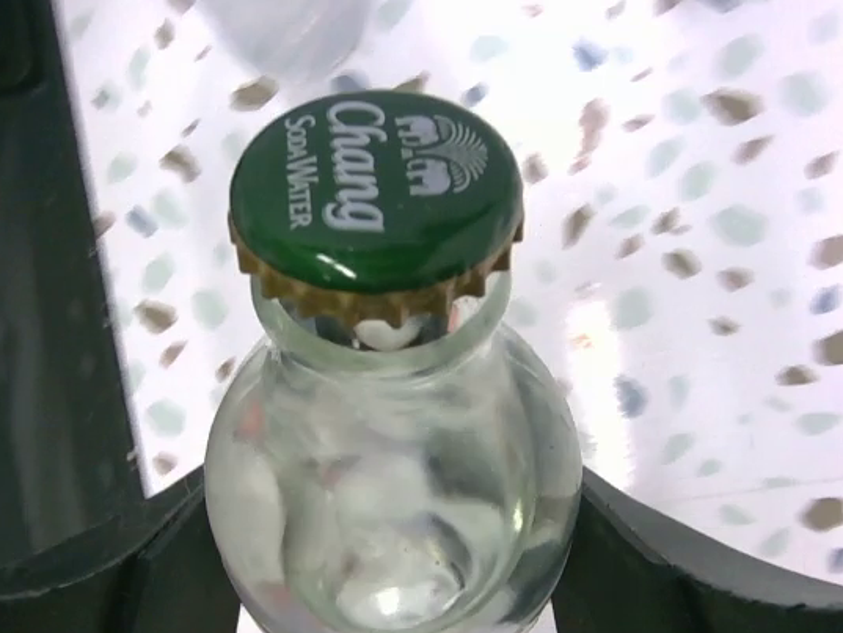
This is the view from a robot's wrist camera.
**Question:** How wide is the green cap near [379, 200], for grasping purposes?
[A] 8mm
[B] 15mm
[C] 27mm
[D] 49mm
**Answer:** C

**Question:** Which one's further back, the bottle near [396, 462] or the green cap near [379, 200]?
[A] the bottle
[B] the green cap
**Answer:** A

